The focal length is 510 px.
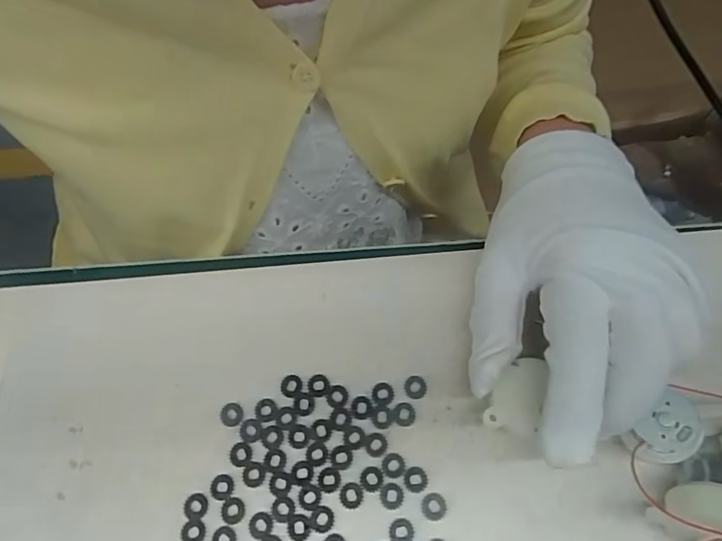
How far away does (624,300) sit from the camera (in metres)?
0.201

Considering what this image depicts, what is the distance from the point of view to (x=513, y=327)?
22.6 cm

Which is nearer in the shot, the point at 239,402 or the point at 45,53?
the point at 45,53

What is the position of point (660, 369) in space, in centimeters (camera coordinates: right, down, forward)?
(11.3, 3.7, 19.5)

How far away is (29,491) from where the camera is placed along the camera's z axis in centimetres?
23.0

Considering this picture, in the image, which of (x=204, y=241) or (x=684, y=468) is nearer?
(x=684, y=468)

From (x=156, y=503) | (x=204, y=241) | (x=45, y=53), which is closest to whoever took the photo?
(x=45, y=53)

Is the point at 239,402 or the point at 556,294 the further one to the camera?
the point at 239,402

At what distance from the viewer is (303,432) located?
0.236 m

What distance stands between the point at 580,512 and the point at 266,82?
9.07 inches

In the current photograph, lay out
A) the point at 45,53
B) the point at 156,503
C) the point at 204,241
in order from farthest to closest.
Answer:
the point at 204,241, the point at 156,503, the point at 45,53

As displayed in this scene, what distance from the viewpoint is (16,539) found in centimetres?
22.3

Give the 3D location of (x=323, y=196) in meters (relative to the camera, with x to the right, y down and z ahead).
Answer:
(-0.021, -0.042, 0.292)

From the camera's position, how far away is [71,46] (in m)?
0.204

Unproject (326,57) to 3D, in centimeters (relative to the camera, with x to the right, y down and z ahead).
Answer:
(-1.6, -9.6, 23.2)

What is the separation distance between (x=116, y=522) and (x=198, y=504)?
0.120 ft

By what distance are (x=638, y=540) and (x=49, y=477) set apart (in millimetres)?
255

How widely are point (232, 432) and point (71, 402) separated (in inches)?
3.13

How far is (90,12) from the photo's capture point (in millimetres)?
199

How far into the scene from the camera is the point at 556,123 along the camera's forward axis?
0.895ft

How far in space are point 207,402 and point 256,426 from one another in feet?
0.087

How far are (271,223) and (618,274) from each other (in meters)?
0.177

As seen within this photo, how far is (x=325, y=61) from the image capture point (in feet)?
0.765
